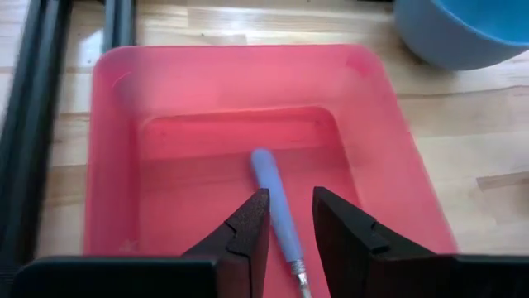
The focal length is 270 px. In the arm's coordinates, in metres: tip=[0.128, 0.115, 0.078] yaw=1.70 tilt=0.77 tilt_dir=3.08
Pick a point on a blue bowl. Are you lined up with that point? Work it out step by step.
Blue bowl: at (465, 34)
Where the gripper would land if it went straight down: (258, 227)
Offset right in the image ~ 0.164 m
Offset up in the image ~ 0.152 m
Image right, in the arm's axes = (cos(yaw), sin(yaw)) = (cos(1.70), sin(1.70)) = (-0.129, 0.992)
Image up, in the arm's axes = (-sin(yaw), cos(yaw)) = (-0.992, -0.129)
Move = offset right * image right + offset up * image up = 0.164 * (-0.129, 0.992) + 0.152 * (-0.992, -0.129) = (-0.172, 0.143) m
New position = tip + move = (0.128, 0.115) + (-0.172, 0.143) = (-0.044, 0.258) m
Distance to move = sqrt((-0.172)**2 + 0.143**2) = 0.224 m
Lined up (within 0.02 m)? 0.224 >= 0.02, so no
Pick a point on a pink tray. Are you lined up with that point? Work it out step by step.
Pink tray: at (195, 103)
Where the gripper would land if it went straight down: (258, 227)
Offset right in the image ~ -0.054 m
Offset up in the image ~ 0.092 m
Image right, in the arm's axes = (cos(yaw), sin(yaw)) = (cos(1.70), sin(1.70)) = (-0.129, 0.992)
Image up, in the arm's axes = (-sin(yaw), cos(yaw)) = (-0.992, -0.129)
Move = offset right * image right + offset up * image up = -0.054 * (-0.129, 0.992) + 0.092 * (-0.992, -0.129) = (-0.084, -0.065) m
New position = tip + move = (0.128, 0.115) + (-0.084, -0.065) = (0.044, 0.050) m
Distance to move = sqrt((-0.084)**2 + (-0.065)**2) = 0.106 m
Lined up (within 0.02 m)? 0.106 >= 0.02, so no
